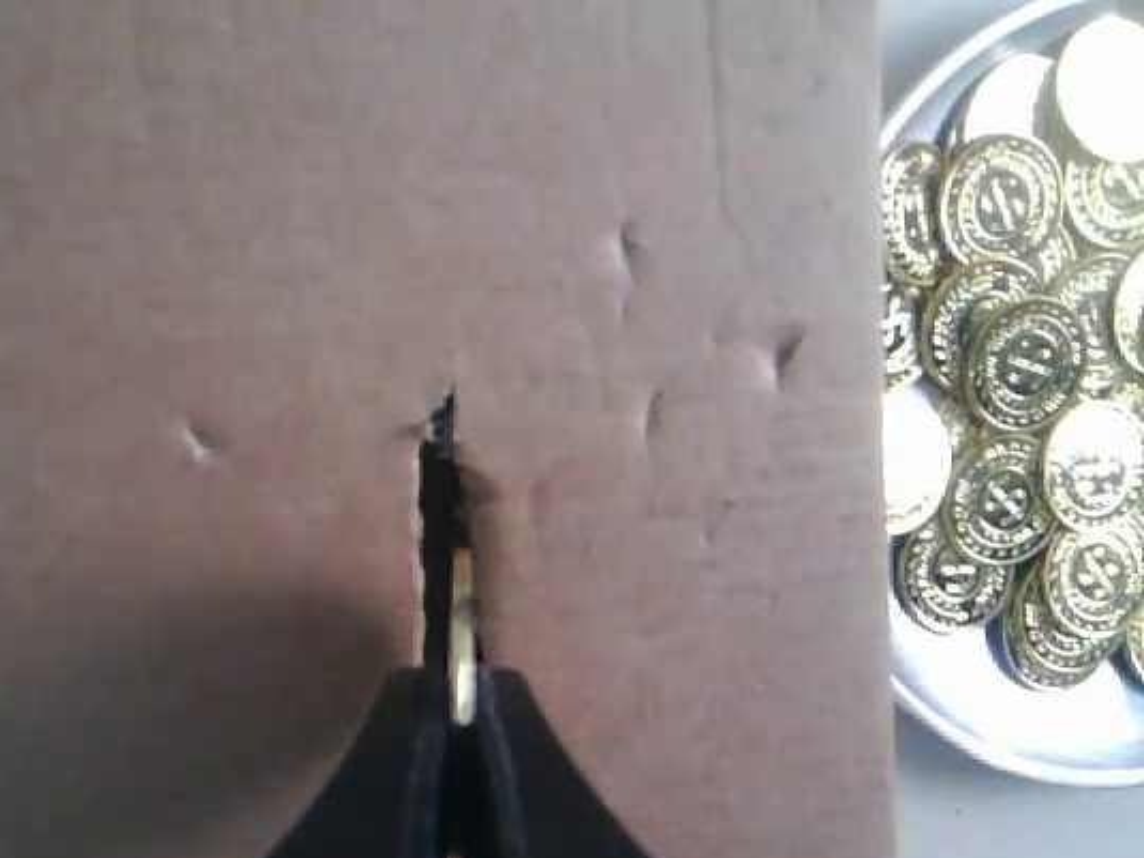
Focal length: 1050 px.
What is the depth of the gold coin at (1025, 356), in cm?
26.9
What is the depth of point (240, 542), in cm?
13.4
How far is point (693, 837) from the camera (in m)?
0.151
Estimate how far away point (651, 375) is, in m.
0.144
